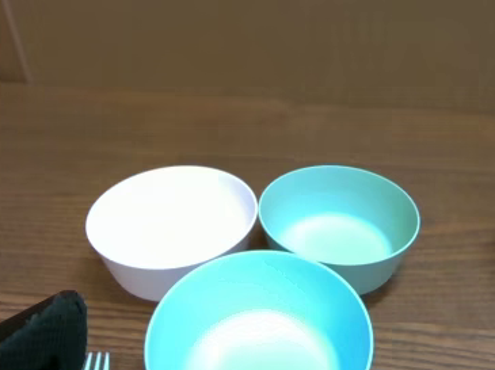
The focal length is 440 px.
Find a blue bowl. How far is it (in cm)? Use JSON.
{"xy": [258, 335], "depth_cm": 27.8}
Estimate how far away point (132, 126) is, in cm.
53.5
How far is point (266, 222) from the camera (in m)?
0.343
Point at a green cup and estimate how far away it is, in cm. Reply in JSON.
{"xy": [339, 216], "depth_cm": 38.6}
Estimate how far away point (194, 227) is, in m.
0.361
